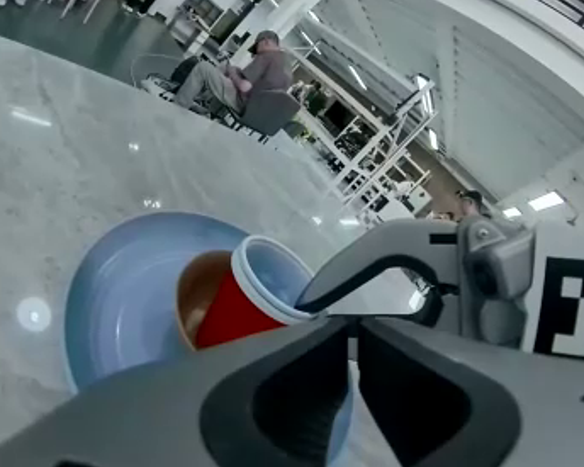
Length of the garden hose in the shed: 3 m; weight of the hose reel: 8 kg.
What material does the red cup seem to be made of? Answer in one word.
Plastic
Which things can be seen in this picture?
A red cup with a white rim, a brown bowl, a blue plate, a gripper, a seated person in a cap, and white frames in the background.
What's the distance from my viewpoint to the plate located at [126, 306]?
0.19 m.
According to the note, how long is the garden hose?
3 m
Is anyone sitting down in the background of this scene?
Yes, someone is seated.
